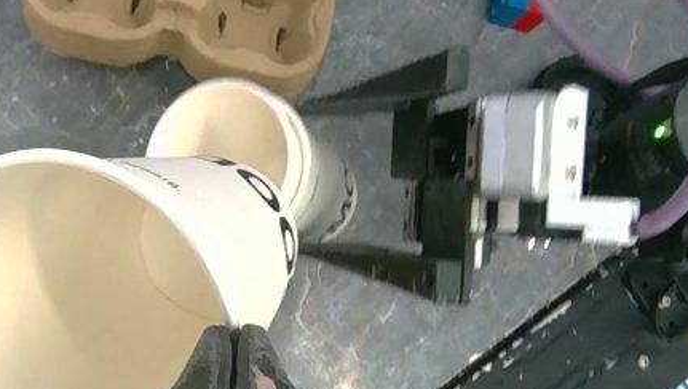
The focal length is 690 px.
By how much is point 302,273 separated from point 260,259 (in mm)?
361

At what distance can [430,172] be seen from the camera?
1.255 ft

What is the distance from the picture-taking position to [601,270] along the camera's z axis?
618mm

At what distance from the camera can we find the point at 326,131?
1.862 feet

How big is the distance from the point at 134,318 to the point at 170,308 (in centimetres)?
1.3

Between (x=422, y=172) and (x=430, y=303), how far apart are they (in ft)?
0.657

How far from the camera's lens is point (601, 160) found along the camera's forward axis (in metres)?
0.361

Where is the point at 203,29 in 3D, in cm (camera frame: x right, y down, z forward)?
(-10.0, -11.6, 48.7)

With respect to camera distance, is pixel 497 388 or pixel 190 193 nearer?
pixel 190 193

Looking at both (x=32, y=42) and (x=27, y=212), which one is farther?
(x=32, y=42)

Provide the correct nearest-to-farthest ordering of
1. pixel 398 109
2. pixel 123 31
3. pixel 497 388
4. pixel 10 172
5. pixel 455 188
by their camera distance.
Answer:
1. pixel 10 172
2. pixel 455 188
3. pixel 398 109
4. pixel 123 31
5. pixel 497 388

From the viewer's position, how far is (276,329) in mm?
515

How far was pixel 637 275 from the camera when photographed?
619 millimetres

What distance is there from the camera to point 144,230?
216mm

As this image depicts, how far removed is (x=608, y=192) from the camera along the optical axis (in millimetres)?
357

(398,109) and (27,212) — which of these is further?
(398,109)

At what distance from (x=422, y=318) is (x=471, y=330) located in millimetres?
43

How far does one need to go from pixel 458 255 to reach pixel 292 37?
0.246 metres

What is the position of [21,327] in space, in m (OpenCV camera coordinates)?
(-0.090, 0.037, 0.180)

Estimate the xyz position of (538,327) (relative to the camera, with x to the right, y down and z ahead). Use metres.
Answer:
(0.156, 0.110, 0.585)

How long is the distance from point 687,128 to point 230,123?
0.210 meters

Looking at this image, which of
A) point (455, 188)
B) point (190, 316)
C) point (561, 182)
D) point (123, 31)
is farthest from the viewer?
point (123, 31)

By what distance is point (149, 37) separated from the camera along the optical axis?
0.457 m
